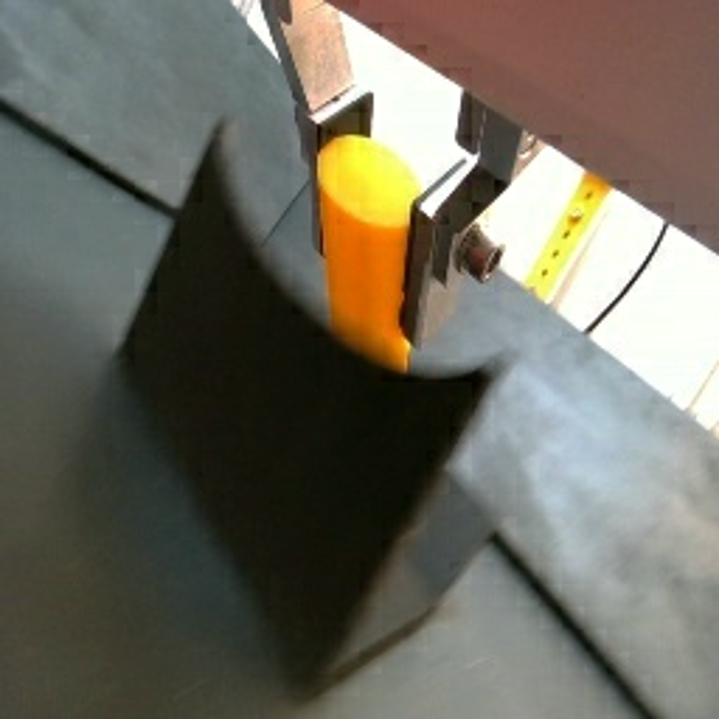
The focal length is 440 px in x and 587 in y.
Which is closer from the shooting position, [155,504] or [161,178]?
[155,504]

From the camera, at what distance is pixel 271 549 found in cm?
11.6

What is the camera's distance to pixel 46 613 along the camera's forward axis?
81 mm

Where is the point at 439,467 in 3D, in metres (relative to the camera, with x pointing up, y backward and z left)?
(-0.017, -0.097, -0.020)

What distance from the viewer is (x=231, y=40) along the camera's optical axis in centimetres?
45.5

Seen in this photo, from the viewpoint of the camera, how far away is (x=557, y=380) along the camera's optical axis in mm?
376

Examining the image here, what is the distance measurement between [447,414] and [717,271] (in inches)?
19.96

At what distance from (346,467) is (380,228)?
4.6 cm

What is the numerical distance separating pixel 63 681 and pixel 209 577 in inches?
1.61

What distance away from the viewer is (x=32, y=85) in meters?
0.289

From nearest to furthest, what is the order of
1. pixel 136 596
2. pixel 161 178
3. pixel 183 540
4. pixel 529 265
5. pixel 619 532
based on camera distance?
1. pixel 136 596
2. pixel 183 540
3. pixel 619 532
4. pixel 161 178
5. pixel 529 265

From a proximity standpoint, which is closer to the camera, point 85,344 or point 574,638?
point 85,344

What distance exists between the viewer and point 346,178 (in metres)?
0.119

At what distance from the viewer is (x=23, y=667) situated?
2.84 inches

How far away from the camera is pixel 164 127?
374mm

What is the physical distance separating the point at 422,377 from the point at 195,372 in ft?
0.259

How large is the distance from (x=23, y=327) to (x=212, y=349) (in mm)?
59

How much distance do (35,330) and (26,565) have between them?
7.6 cm

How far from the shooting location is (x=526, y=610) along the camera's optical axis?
24.8 cm

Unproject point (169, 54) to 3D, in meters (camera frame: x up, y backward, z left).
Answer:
(0.204, -0.385, 0.160)

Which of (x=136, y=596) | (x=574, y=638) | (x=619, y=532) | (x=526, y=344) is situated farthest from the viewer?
(x=526, y=344)

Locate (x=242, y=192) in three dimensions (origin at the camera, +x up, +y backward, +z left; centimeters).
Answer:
(13.1, -45.0, 11.1)
